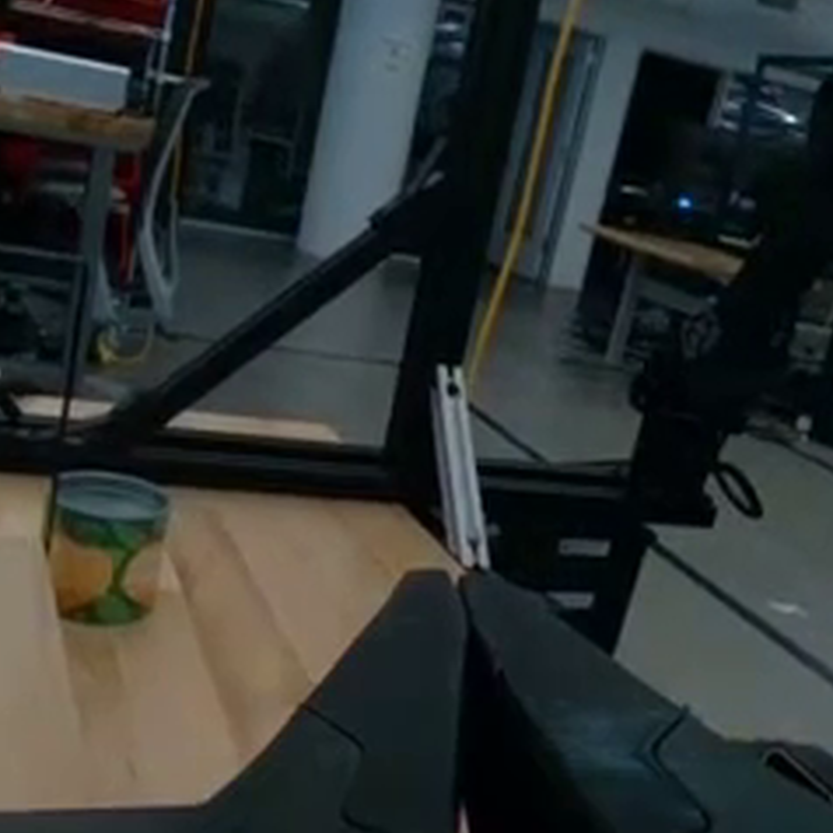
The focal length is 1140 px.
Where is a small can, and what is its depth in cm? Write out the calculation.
Pixel: (110, 505)
Edge pixels: (110, 474), (110, 621)
Size in the image = 621 - 474 = 147 px
Real size ≈ 7.7 cm
Depth = focal length * real size / size in the image = 1140 * 7.7 / 147 = 59.7 cm
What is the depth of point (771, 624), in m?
3.43
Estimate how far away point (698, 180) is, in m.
5.22
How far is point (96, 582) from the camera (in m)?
0.57
